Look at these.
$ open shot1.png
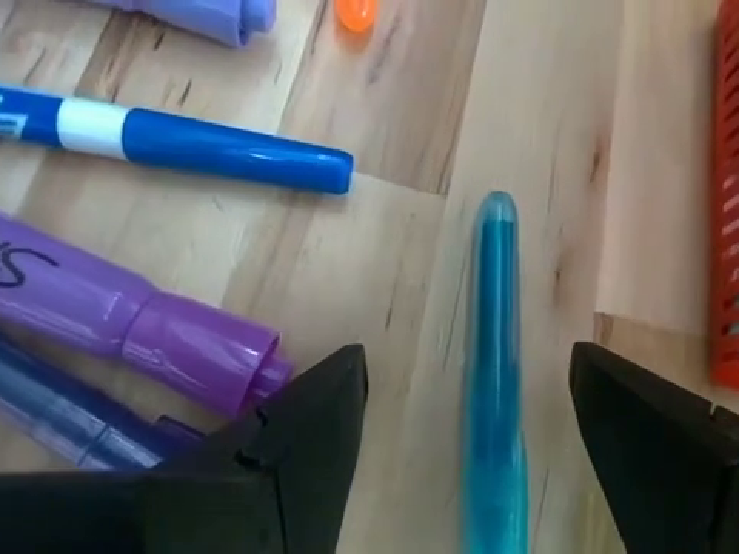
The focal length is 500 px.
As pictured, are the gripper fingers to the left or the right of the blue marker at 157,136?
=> right
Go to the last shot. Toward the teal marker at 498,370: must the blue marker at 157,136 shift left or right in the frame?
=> right
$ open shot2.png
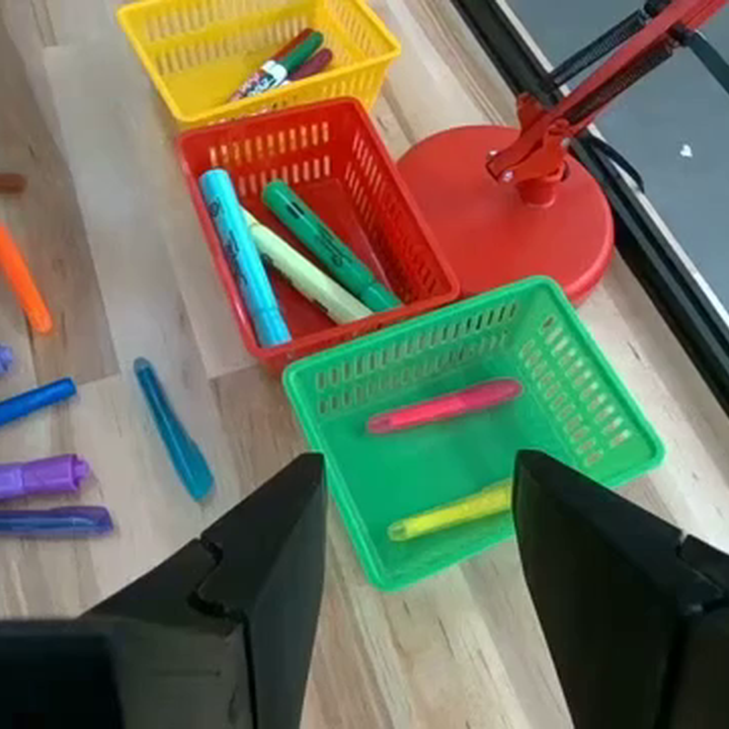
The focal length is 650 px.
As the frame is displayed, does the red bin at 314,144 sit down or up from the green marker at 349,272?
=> up
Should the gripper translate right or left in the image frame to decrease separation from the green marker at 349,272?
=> left
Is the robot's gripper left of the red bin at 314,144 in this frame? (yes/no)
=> no
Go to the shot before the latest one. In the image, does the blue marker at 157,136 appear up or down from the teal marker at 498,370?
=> up
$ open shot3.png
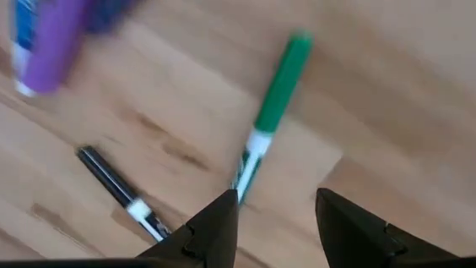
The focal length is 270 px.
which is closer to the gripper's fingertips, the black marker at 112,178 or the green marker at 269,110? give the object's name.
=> green marker
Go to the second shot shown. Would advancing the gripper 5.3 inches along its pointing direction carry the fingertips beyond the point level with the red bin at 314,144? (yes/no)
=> no
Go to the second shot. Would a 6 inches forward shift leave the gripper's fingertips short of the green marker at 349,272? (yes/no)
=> yes
